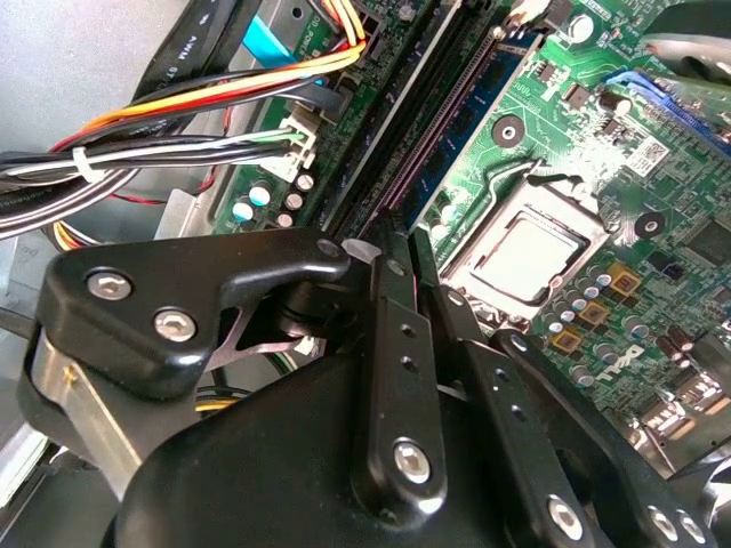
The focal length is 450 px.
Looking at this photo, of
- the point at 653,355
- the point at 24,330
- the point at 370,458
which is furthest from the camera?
the point at 653,355

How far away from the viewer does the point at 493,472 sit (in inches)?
3.05

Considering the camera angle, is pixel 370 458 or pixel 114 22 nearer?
pixel 370 458

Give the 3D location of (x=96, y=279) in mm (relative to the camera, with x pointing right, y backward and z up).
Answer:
(-44, -74, -1)

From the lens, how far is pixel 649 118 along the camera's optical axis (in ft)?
0.532

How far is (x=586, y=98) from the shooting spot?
0.518 feet

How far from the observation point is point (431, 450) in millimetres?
71

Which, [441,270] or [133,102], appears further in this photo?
[441,270]

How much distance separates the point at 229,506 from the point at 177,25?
0.323 feet

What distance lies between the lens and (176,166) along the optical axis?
122 millimetres

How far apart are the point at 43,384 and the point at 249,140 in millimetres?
82

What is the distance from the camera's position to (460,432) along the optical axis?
86 millimetres

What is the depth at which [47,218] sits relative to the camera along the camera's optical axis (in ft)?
0.404

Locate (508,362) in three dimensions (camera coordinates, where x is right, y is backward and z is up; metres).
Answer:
(0.033, -0.104, -0.021)

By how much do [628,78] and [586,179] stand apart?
1.60 inches

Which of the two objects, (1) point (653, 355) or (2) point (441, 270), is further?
(1) point (653, 355)

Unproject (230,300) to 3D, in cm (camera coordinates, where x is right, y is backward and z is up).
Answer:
(-2.7, -9.0, -0.6)

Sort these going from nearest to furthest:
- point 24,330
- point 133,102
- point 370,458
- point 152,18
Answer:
point 370,458 < point 133,102 < point 24,330 < point 152,18

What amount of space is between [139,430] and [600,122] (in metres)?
0.172

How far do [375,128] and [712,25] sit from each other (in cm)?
8.9

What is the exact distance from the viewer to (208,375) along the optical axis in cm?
24.1

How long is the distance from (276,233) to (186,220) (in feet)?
0.319

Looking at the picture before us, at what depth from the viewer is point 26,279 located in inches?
6.06
